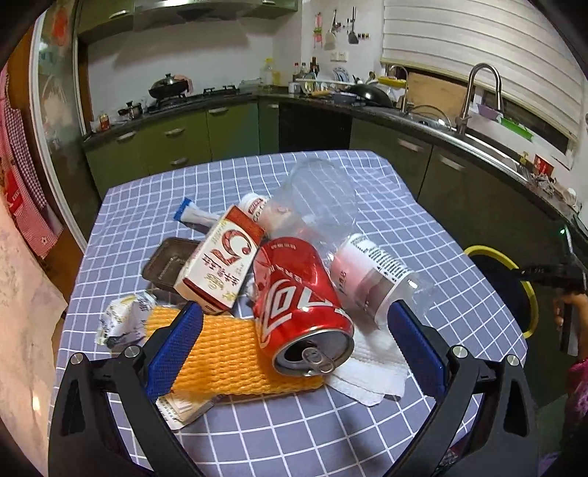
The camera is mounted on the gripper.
Between the red-and-white carton seen at [220, 264] and the table seen at [257, 432], which is further from where the shot was taken? -> red-and-white carton
The white napkin seen at [371, 374] and the red soda can seen at [300, 304]: which of them is farther from the lens? -> white napkin
Estimate the distance from the camera to the white bottle seen at [367, 275]. (Unit: millimetres) -> 177
camera to the crumpled wrapper seen at [124, 319] distance pls
(Unit: millimetres) -> 158
Tell me if the surface at [265, 177] is nearer to the camera than 200 millimetres. -> Nope.
